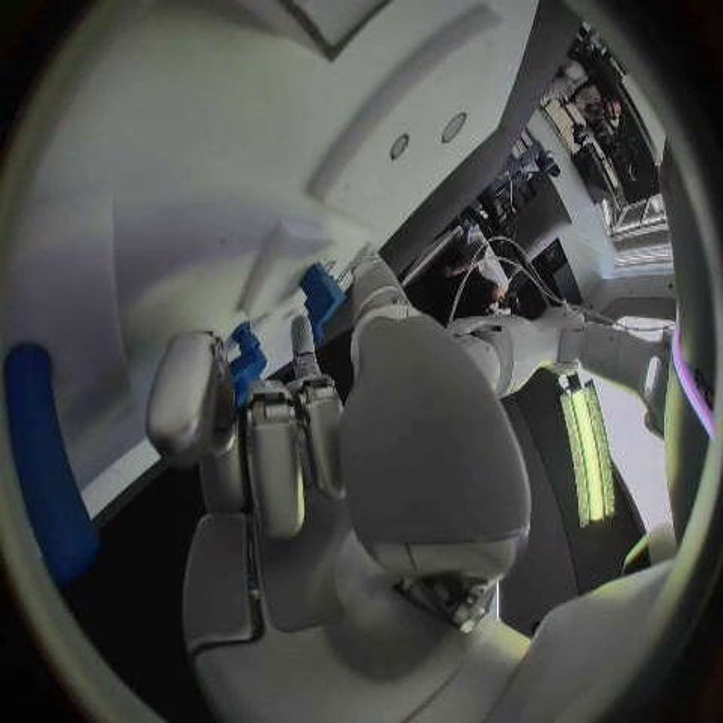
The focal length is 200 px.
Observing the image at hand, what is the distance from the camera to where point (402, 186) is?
12.3cm

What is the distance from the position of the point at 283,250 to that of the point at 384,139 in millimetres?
64

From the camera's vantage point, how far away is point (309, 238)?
10.0 cm

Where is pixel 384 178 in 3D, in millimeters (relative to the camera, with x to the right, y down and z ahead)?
(17, -86, 100)

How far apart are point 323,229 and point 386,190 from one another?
48 millimetres

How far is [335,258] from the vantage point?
0.141m

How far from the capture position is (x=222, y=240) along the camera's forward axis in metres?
0.063

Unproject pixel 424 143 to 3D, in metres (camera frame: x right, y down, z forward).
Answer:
(0.041, -0.103, 0.090)

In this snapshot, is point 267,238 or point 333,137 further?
point 267,238

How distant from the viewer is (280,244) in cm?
8.7

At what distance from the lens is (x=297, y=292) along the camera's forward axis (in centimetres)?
13.8

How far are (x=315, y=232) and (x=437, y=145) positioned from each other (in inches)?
3.75

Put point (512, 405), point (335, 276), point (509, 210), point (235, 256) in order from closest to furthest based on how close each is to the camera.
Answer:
point (235, 256) < point (335, 276) < point (509, 210) < point (512, 405)

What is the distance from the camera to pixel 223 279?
79 millimetres

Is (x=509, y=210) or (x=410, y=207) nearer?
(x=410, y=207)

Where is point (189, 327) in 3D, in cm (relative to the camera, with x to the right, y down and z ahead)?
(-8.2, -1.3, 8.0)

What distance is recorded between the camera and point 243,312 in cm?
11.4

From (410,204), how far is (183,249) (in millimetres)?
183

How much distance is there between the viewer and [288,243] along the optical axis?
88 millimetres

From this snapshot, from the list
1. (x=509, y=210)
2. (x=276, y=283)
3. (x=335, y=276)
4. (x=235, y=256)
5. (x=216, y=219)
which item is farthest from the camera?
(x=509, y=210)

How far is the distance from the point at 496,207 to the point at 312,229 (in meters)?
0.666

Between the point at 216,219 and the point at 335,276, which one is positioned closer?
the point at 216,219
